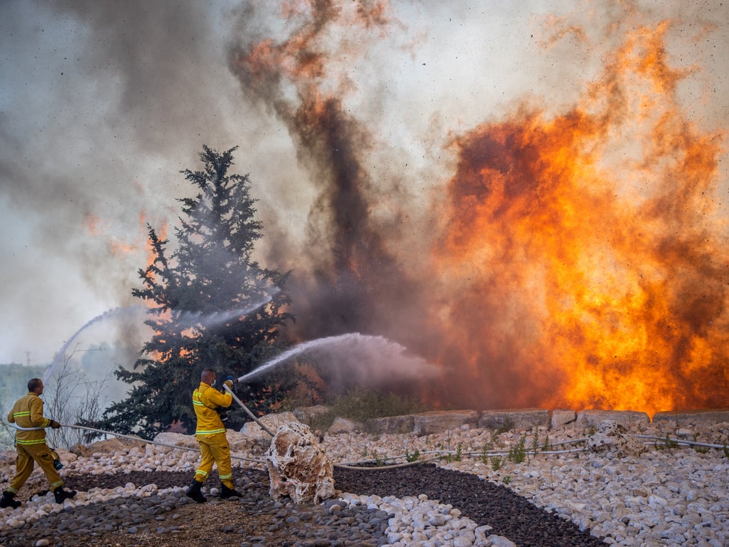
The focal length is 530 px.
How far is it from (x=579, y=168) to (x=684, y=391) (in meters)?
7.56

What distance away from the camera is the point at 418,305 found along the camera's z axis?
19.8m

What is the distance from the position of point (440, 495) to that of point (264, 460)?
2.83 m

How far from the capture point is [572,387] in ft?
52.8

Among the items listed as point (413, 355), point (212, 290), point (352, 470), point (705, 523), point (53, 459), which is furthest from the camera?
point (413, 355)

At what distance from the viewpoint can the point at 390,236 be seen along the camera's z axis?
2067cm

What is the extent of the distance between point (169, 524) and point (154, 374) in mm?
8855

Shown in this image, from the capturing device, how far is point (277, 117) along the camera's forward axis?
22.6m

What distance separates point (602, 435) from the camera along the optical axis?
9.94 meters

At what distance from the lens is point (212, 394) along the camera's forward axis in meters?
8.40

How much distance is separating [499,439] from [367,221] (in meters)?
11.1

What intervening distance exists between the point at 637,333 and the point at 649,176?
494 cm

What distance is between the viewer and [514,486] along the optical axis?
334 inches

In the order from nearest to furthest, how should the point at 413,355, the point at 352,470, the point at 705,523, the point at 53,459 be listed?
the point at 705,523, the point at 53,459, the point at 352,470, the point at 413,355

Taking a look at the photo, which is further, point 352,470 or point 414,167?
point 414,167

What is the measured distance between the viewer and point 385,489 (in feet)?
28.6

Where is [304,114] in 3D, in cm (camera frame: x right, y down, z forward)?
(-253, -670, 2225)

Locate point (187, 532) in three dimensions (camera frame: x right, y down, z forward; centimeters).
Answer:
(-234, 343, 701)

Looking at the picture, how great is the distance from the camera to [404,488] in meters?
8.68

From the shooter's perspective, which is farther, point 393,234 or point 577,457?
point 393,234

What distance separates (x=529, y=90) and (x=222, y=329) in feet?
43.5

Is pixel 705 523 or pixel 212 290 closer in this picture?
pixel 705 523

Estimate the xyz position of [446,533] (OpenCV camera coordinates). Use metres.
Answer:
(1.01, 3.21, 6.46)
